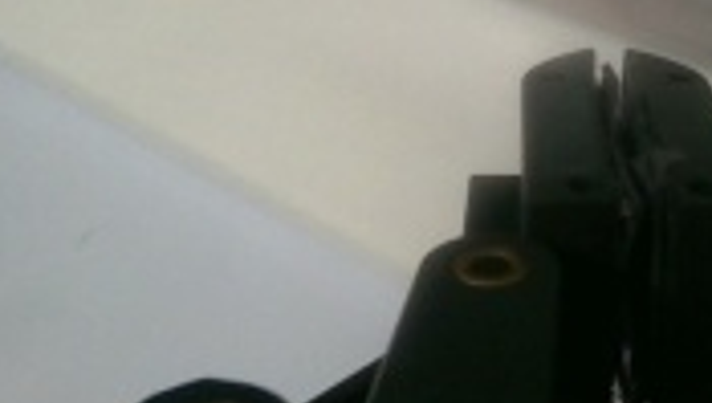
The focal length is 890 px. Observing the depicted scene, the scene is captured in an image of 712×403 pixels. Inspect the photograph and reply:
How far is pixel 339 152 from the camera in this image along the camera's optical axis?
0.505 ft

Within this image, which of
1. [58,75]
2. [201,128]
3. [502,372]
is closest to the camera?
[502,372]

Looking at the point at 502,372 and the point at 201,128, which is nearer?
the point at 502,372

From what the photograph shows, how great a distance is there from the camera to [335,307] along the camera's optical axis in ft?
0.515

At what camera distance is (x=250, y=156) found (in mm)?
161

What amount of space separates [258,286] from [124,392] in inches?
1.11

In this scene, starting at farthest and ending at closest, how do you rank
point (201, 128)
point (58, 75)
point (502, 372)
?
point (58, 75), point (201, 128), point (502, 372)

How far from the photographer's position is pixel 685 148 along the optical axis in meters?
0.079

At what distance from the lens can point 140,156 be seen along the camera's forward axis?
190 mm

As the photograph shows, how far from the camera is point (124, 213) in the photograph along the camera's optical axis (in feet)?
0.606

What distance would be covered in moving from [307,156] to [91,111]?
0.067m

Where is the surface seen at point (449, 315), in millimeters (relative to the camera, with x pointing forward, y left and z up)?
(68, -7, -8)

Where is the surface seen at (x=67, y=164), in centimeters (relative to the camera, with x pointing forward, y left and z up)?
(19.7, 5.8, 0.8)

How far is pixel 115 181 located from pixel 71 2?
0.042m

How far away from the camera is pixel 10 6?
0.678 feet

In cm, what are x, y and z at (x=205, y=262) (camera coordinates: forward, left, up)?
(17.2, 2.6, -1.0)

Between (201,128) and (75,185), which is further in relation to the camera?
(75,185)

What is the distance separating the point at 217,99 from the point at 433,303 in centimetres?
10.9

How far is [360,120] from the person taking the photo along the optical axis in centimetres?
15.5

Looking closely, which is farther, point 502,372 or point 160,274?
point 160,274

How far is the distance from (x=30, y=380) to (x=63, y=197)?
0.122 ft

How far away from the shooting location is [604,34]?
0.143 meters

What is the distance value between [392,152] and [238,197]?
0.127 ft
